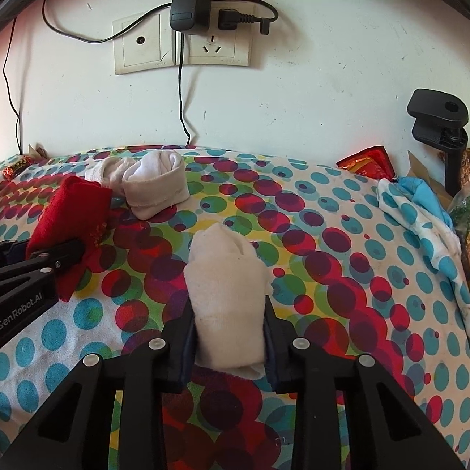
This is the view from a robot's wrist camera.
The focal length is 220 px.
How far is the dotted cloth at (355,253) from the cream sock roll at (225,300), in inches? approximately 5.4 in
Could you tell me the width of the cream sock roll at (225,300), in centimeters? approximately 3.3 cm
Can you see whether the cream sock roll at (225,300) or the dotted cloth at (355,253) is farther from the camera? the dotted cloth
